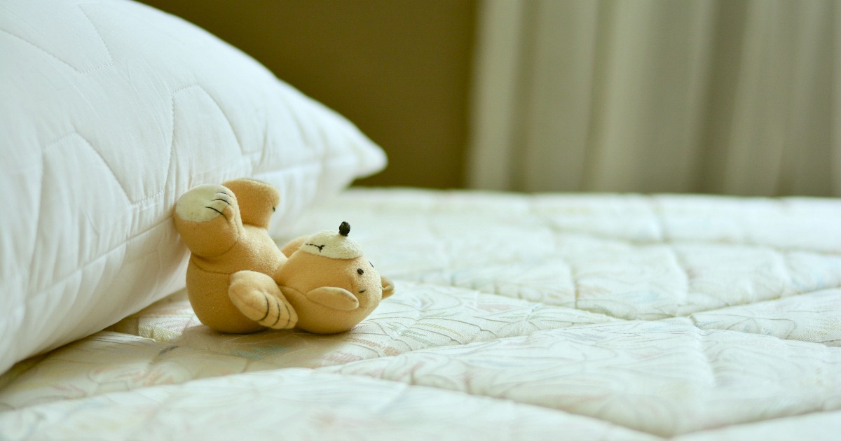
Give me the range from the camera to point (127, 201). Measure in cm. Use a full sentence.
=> Seen from the camera, point (127, 201) lies at a depth of 62.0cm.
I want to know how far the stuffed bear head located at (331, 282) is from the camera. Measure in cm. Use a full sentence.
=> Relative to the camera, the stuffed bear head located at (331, 282) sits at a depth of 63.5cm.
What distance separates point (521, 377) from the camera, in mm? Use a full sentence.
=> In camera coordinates, point (521, 377) has a depth of 582mm.
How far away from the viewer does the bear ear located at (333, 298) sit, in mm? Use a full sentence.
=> The camera is separated from the bear ear located at (333, 298) by 622mm.
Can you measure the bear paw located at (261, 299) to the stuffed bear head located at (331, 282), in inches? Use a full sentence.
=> The bear paw located at (261, 299) and the stuffed bear head located at (331, 282) sit about 2.1in from each other.
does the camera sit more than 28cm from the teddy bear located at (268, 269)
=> Yes
